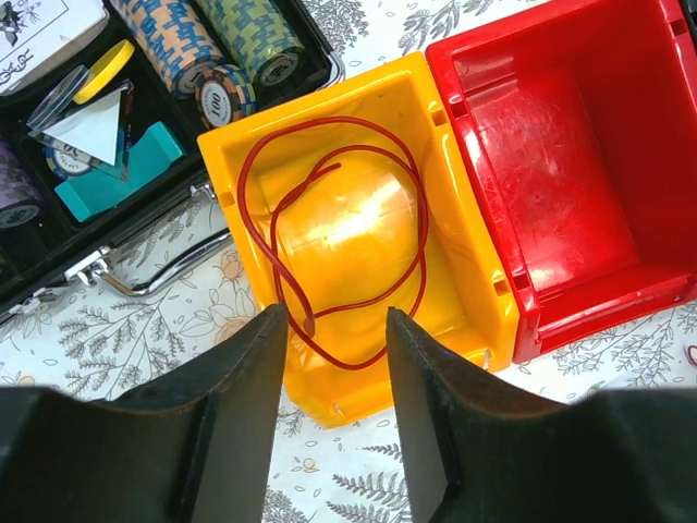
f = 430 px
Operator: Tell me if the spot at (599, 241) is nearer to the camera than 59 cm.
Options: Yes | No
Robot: Yes
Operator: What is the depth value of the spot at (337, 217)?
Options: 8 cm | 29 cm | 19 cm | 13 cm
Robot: 29 cm
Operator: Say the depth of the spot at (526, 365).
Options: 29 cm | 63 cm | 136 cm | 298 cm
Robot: 29 cm
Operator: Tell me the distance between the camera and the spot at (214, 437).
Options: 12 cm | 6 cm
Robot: 6 cm
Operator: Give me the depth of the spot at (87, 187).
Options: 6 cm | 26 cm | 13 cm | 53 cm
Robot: 26 cm
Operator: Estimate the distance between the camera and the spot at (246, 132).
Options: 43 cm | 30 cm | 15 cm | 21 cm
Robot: 21 cm
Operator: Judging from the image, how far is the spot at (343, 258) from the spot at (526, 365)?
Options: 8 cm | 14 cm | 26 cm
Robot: 14 cm
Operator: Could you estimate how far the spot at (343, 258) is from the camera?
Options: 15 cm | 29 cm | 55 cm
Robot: 29 cm
